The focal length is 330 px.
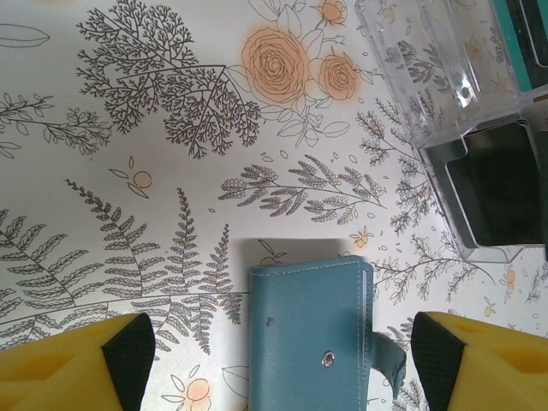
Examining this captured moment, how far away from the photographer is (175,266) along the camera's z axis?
0.150m

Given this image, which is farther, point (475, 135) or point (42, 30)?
point (475, 135)

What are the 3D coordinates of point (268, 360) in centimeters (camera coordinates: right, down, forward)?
(-0.4, 7.0, 15.1)

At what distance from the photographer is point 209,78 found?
158 mm

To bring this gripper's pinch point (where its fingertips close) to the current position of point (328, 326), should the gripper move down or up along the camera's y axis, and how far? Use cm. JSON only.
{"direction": "down", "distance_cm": 2.7}

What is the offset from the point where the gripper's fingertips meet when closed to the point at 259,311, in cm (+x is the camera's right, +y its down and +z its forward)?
(-1.0, 1.3, 5.6)

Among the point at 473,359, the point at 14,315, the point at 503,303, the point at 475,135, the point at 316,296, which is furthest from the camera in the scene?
the point at 503,303

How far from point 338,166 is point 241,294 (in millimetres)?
91

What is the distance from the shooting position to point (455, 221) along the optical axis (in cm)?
24.8

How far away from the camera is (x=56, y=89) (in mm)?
128

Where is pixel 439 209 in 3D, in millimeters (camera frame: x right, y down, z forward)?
(117, 2, 239)

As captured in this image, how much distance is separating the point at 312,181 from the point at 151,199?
8.6 cm

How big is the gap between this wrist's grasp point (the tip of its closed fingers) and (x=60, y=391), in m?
0.054

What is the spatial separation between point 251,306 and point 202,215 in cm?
4.8

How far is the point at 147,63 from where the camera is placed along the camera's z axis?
14.4 cm

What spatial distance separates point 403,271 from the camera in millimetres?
221

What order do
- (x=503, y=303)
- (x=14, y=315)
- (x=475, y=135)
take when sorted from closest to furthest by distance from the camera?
(x=14, y=315) → (x=475, y=135) → (x=503, y=303)

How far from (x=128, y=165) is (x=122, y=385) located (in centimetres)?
9.1

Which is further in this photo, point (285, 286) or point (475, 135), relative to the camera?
point (475, 135)

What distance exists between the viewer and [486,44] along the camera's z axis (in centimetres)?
27.0

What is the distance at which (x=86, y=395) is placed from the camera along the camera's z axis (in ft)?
0.207

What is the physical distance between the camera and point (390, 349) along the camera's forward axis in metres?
0.182

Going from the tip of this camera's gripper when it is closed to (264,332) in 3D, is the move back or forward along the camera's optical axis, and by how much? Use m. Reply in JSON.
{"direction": "forward", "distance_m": 0.056}

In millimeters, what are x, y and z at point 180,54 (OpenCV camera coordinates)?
(-44, -69, 151)

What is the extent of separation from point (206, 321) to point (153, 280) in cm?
3.2

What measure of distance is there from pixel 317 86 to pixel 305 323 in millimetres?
128

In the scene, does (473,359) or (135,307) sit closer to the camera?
(473,359)
